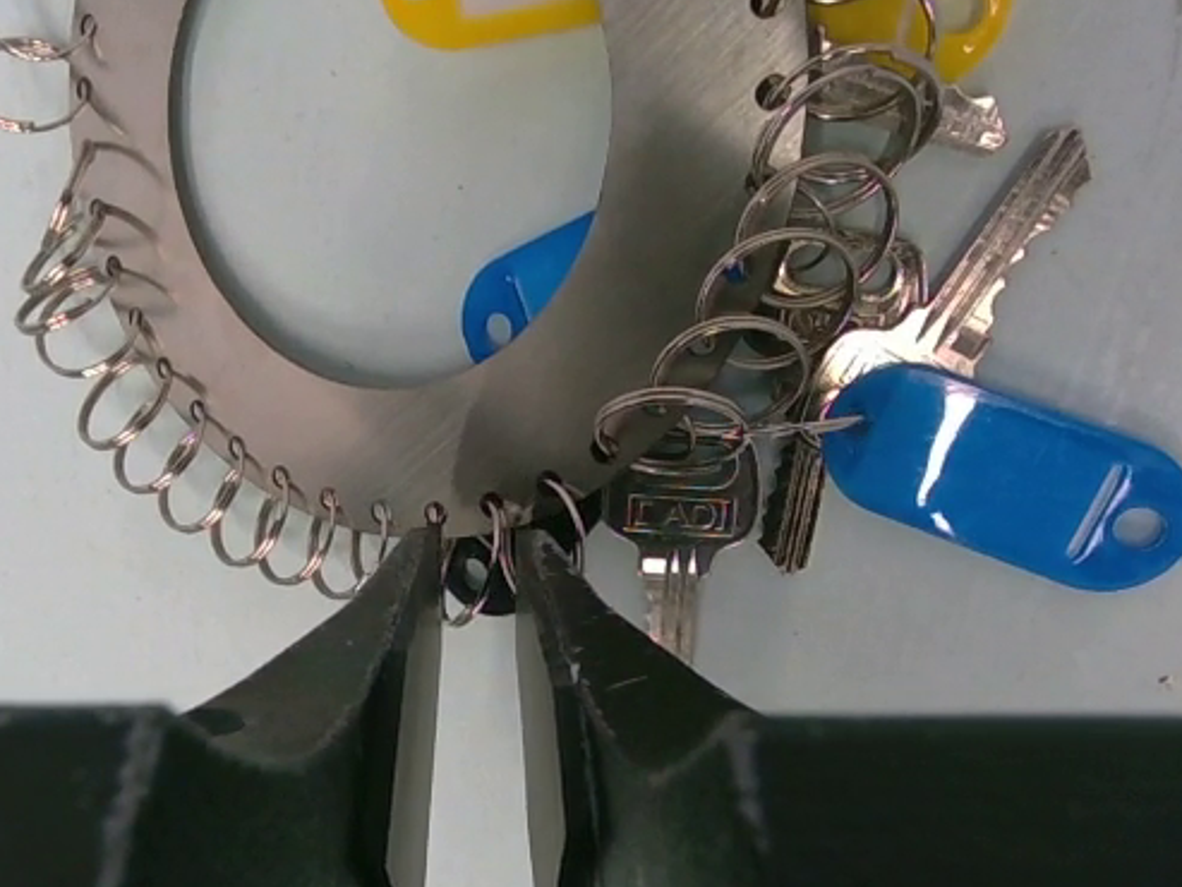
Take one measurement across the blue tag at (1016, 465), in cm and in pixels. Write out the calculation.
Real size ≈ 2.2 cm
Edges: (986, 554), (1037, 407)
Size in pixels = √((1037 − 986)² + (554 − 407)²) = 156 px
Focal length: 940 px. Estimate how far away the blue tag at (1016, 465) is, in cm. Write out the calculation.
Distance = focal length × real size / size in pixels = 940 × 2.2 / 156 = 13.3 cm
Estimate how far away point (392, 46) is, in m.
0.158
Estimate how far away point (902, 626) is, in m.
0.145
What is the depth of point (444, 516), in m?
0.163
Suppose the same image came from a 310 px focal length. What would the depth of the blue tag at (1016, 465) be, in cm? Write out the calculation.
Distance = focal length × real size / size in pixels = 310 × 2.2 / 156 = 4.4 cm
